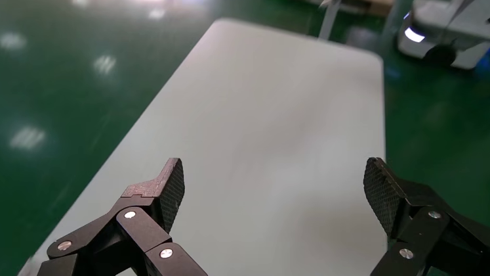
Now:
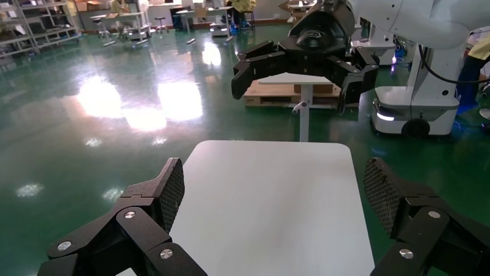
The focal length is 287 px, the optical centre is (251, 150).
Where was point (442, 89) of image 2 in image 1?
[489, 15]
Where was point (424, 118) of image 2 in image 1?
[454, 46]
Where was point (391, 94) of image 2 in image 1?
[430, 10]
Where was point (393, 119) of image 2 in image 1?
[421, 40]
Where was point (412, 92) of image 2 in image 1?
[455, 12]
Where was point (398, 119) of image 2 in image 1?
[427, 41]
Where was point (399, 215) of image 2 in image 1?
on the gripper
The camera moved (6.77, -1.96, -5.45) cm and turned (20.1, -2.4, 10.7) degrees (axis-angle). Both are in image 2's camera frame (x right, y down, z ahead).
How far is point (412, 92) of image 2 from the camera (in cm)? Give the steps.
Match in image 1: (455, 12)
Lens distortion: small
Without the rotation = (455, 12) rotated by (-20.1, 2.4, -10.7) degrees = (431, 87)
Parallax in x = 431 - 412 = 19 px
Pixels from centre = 431 - 251 = 180 px
Depth = (focal length × move right - pixels from centre × move ahead) / parallax = (287 × 6.77 - 180 × (-5.45)) / 19 = (1942.99 - (-981)) / 19 = 2923.99 / 19 = 153.9 cm
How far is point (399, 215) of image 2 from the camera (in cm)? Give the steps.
Match in image 1: it moves with the camera, so can't triangulate
Depth by eye ≈ 12.0 cm
